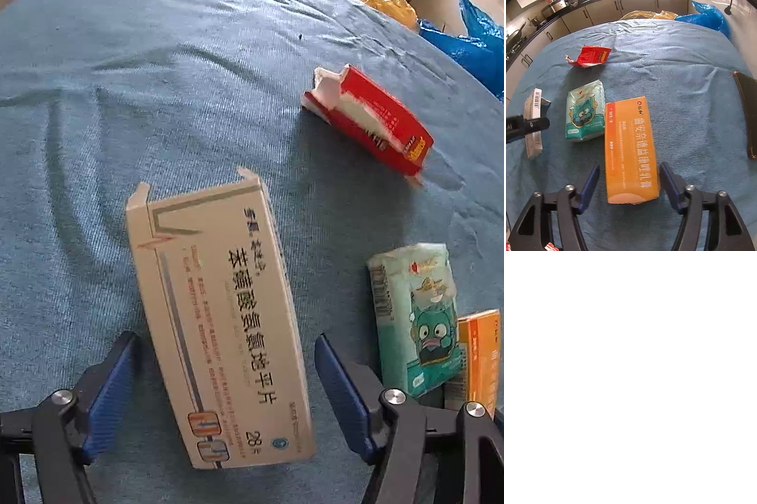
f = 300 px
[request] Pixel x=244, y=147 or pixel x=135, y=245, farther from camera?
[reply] pixel x=244, y=147
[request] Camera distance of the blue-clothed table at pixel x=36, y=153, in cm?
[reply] 12.3
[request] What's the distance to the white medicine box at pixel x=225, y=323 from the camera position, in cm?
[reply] 9.5
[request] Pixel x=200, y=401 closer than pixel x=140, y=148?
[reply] yes
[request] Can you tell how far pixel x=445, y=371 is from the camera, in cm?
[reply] 13.1
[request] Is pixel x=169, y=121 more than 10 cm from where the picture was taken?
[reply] yes
